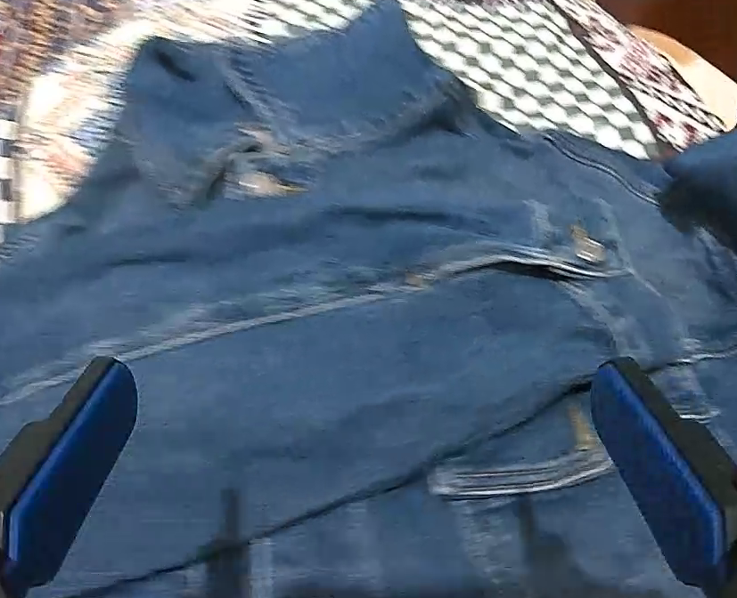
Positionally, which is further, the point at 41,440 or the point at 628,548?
the point at 628,548

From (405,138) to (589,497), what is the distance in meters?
0.21

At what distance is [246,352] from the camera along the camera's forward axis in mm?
235

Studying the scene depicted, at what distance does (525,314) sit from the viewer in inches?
9.91

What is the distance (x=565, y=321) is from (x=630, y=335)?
0.03 m

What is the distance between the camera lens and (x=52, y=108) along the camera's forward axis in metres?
0.32

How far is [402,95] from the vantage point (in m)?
0.29

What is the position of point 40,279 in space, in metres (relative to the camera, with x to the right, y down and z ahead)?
(-0.174, -0.004, 0.255)

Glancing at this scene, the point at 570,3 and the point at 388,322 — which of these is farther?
the point at 570,3

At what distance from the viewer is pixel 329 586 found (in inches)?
7.40

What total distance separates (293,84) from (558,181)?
0.16 metres

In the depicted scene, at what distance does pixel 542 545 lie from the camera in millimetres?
191

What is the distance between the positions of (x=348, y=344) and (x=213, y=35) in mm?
237

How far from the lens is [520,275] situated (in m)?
0.26

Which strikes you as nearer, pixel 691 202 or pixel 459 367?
pixel 459 367

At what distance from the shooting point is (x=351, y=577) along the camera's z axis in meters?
0.19

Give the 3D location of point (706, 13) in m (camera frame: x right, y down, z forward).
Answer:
(1.300, -1.019, 1.576)
